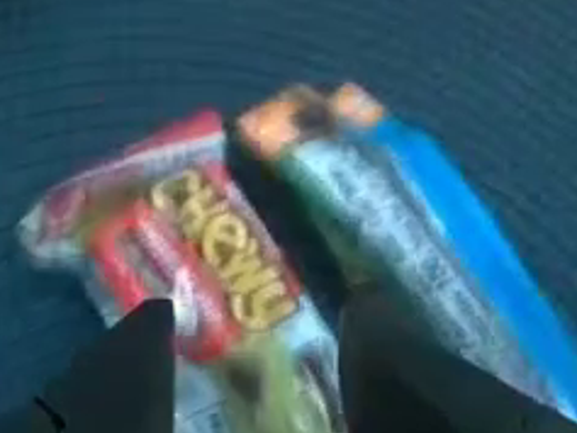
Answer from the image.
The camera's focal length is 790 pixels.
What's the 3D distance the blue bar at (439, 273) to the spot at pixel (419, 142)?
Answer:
about 3.0 cm
